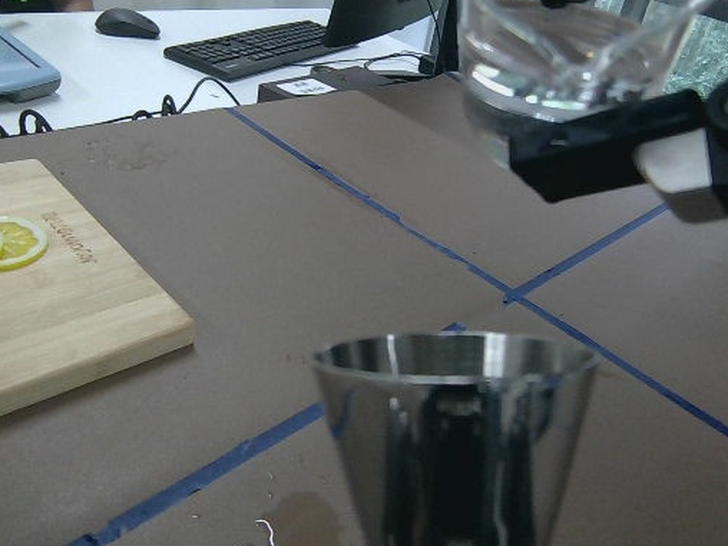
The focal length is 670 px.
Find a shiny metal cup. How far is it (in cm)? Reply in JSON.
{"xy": [455, 427], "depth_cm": 9.6}
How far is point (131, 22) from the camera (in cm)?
119.4
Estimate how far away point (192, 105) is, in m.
0.995
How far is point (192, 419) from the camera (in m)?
0.362
